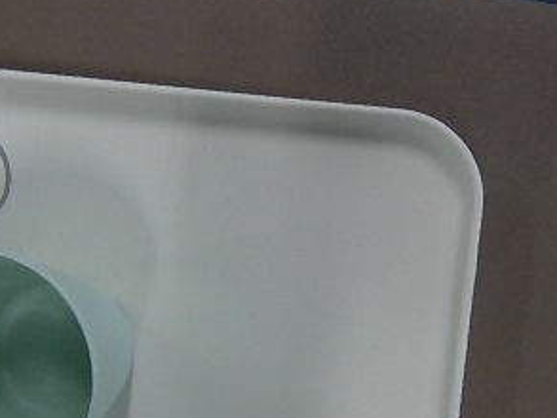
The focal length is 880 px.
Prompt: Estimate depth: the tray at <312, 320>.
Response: 33.3 cm

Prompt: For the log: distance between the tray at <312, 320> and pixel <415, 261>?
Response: 4.5 cm

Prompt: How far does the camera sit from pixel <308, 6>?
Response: 34.4 cm

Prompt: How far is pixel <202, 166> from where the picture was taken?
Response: 34.1 cm

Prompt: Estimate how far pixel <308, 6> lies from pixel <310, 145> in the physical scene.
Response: 5.4 cm

